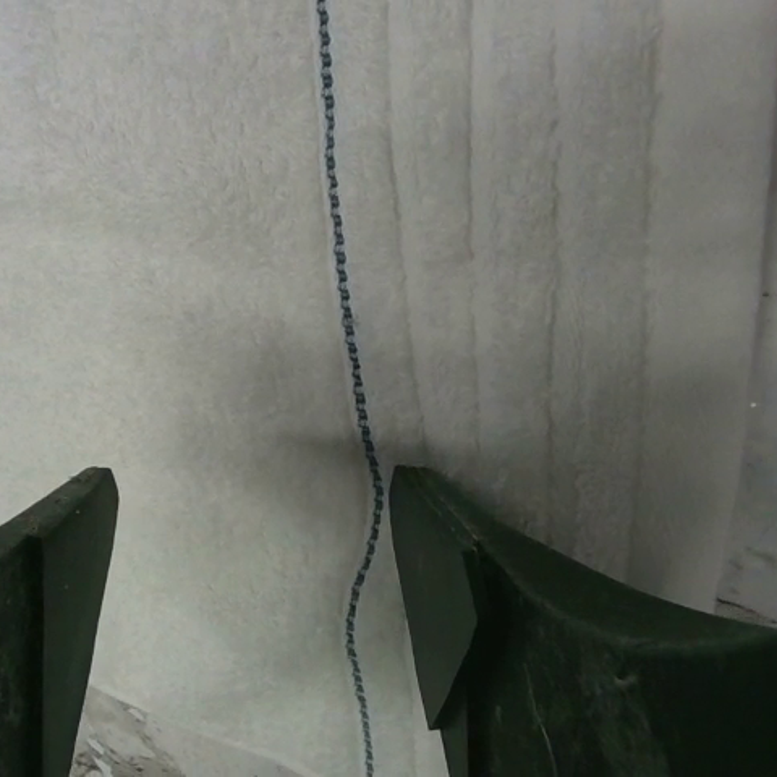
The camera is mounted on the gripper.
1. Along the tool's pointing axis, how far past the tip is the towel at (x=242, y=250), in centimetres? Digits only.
4.4
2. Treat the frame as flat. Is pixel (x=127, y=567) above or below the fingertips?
below
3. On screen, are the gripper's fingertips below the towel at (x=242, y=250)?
yes
